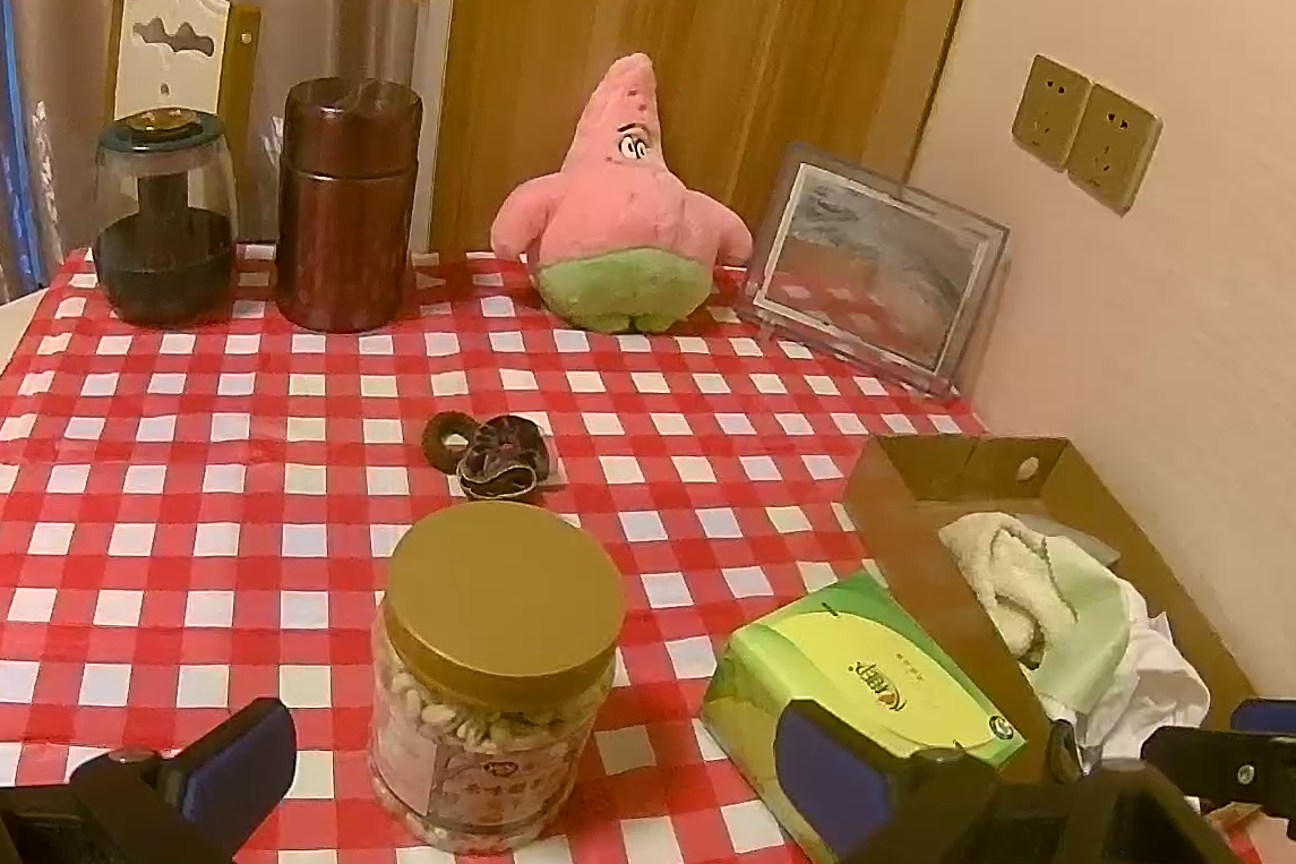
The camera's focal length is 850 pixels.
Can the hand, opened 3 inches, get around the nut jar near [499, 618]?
no

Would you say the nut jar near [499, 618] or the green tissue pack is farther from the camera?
the green tissue pack

